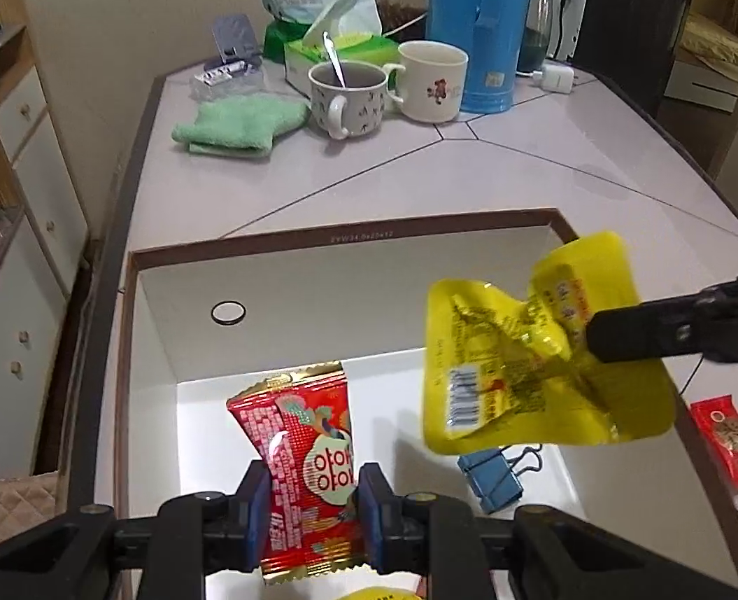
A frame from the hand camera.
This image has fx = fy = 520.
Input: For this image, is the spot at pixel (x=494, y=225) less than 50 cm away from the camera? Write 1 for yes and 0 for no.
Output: 1
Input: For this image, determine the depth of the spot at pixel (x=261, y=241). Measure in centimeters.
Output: 26.3
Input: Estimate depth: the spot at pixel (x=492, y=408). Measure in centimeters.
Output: 21.8
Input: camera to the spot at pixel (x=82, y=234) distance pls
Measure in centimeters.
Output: 130.0
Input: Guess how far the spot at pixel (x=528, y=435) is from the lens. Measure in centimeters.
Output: 20.8
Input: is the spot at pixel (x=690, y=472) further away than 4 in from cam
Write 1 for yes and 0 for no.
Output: 1
